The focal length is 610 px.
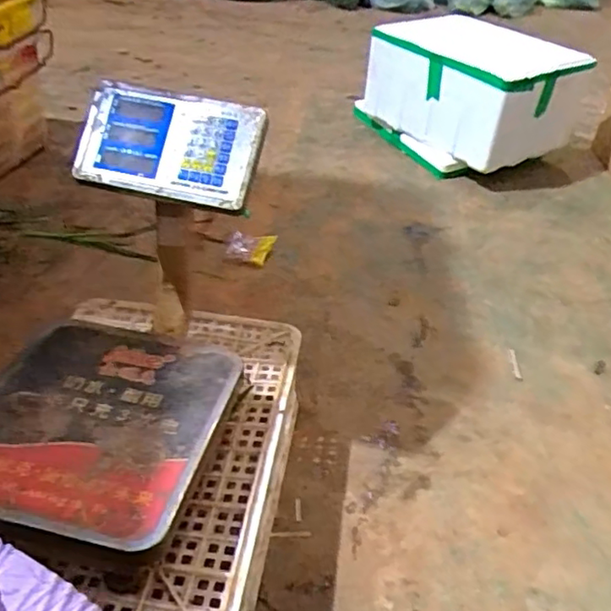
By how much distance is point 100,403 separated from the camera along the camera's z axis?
75.9 centimetres

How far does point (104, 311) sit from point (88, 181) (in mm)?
294

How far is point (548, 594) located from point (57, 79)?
1.940 m

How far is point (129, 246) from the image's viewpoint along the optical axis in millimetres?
1425

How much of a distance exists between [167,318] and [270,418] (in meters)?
0.221

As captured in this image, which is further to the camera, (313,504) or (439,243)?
(439,243)

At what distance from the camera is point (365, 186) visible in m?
1.755

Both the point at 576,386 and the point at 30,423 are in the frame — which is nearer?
the point at 30,423

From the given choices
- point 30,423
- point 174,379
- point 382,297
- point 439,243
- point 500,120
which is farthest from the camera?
point 500,120

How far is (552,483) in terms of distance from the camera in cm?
106.8

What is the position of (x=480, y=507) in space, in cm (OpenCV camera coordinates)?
(28.0, 32.4, 98.3)

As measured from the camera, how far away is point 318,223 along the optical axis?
5.218 ft

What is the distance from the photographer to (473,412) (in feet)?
3.798

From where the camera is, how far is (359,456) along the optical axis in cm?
104.4

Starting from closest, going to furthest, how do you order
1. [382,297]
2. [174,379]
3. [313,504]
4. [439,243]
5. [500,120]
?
[174,379] → [313,504] → [382,297] → [439,243] → [500,120]

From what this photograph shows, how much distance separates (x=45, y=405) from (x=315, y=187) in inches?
44.52

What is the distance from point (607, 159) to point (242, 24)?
152.9 cm

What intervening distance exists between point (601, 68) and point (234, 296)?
5.278ft

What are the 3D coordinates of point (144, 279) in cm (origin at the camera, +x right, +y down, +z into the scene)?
(-36.5, -5.9, 138.8)

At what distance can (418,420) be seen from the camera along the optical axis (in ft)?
3.657

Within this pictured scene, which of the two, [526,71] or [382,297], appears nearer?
[382,297]

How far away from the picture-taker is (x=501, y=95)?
1691 millimetres

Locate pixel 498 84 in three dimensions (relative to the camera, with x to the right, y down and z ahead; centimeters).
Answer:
(52.5, -60.3, 167.9)
